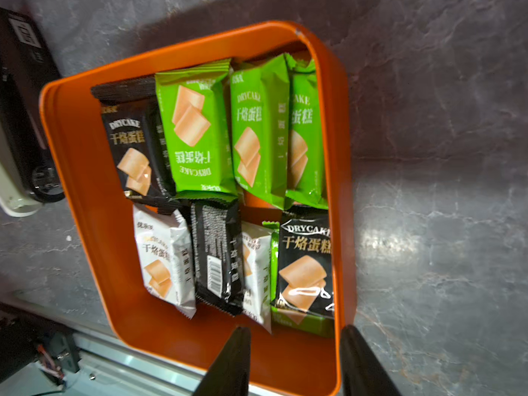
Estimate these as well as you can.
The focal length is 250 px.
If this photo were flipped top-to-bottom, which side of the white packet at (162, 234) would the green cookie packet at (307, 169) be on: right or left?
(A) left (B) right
B

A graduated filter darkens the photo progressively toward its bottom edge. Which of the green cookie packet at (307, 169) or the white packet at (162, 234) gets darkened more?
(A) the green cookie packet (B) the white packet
B

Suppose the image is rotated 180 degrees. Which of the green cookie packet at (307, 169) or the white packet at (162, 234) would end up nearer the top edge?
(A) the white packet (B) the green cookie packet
A

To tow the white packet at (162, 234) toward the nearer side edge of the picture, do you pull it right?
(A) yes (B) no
B

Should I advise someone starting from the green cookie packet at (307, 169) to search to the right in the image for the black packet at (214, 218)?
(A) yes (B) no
B

